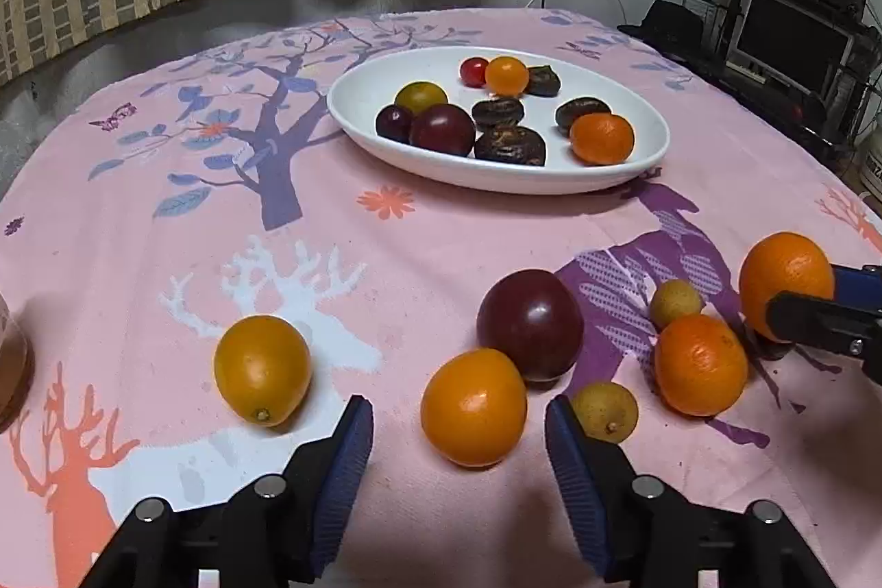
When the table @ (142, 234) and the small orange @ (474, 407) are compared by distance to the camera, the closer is the small orange.
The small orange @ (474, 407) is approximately 4 centimetres in width.
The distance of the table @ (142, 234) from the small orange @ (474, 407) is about 23 centimetres.
